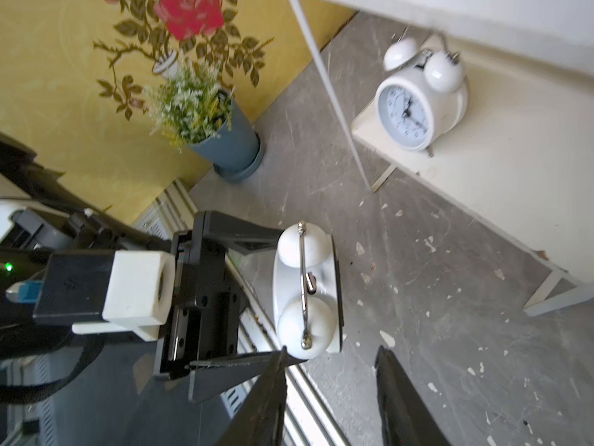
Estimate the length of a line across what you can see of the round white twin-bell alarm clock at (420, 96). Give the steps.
True size ≈ 8.6 cm
Opposite edges: (378, 86), (466, 107)
Apparent size = √((466 − 378)² + (107 − 86)²) = 90 px
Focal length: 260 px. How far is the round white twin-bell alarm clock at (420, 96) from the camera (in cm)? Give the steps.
Distance from the camera = focal length × true size / apparent size = 260 × 8.6 / 90 = 24.8 cm
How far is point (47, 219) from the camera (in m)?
0.18
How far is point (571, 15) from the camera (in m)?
0.11
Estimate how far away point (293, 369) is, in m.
0.41
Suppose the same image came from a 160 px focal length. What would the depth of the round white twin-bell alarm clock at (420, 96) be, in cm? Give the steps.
Distance from the camera = focal length × true size / apparent size = 160 × 8.6 / 90 = 15.3 cm
